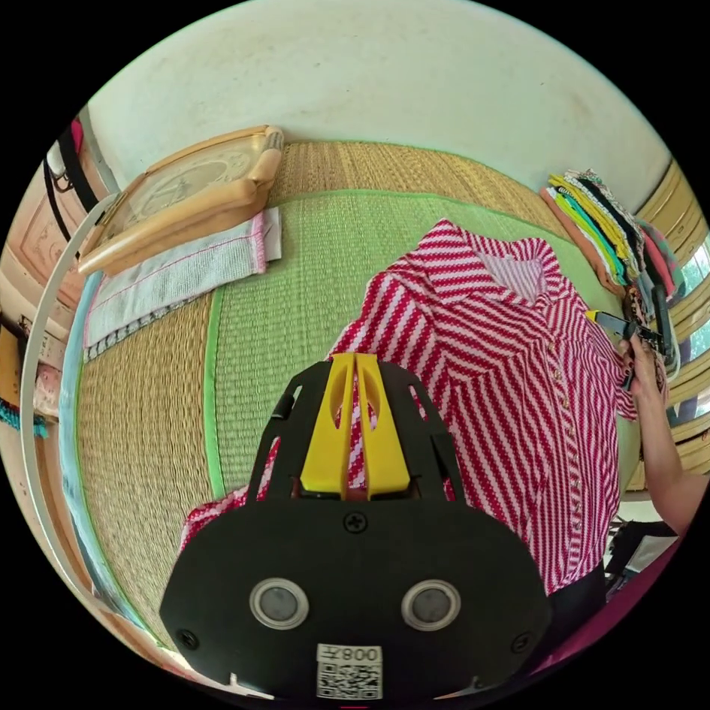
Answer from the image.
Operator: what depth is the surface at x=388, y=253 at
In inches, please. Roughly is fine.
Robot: 9 inches.
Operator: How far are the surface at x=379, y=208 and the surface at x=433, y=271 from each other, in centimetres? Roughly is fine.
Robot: 13 centimetres.
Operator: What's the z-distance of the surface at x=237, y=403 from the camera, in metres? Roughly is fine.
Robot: 0.17 metres.
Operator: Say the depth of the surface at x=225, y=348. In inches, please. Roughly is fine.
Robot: 7 inches.
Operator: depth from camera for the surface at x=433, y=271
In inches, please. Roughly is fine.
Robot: 9 inches.
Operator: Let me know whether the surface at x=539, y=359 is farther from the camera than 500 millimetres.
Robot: No.
